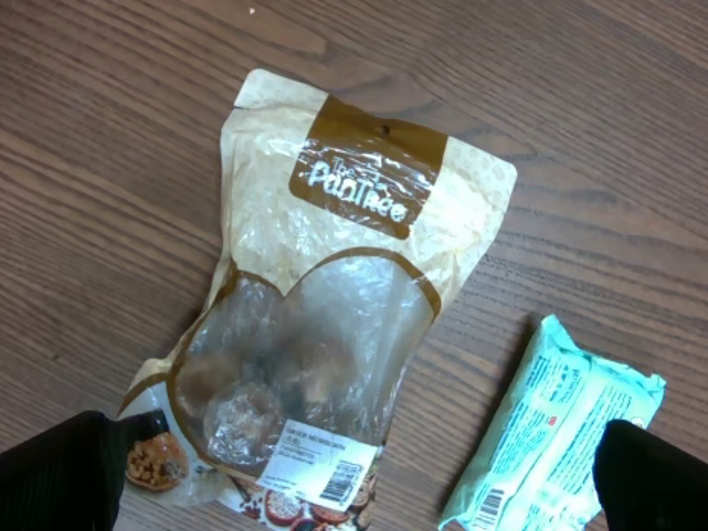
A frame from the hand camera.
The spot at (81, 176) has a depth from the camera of 0.263 meters.
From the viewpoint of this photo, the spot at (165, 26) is 0.266 meters away.
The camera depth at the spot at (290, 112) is 0.253 meters.
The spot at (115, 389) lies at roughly 0.265 meters from the camera.
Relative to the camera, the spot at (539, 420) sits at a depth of 0.255 meters.
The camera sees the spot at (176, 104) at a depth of 0.266 meters.
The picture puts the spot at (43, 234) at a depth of 0.262 meters.
